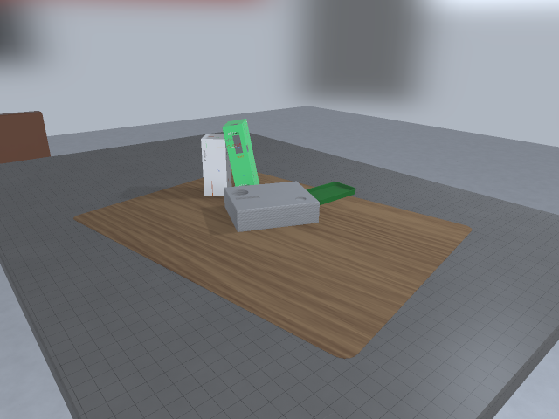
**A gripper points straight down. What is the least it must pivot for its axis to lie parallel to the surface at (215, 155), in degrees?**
0

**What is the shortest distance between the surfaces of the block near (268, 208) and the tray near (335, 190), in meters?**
0.01

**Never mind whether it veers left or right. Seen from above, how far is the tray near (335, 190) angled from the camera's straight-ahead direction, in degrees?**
50

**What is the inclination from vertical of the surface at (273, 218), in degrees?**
0

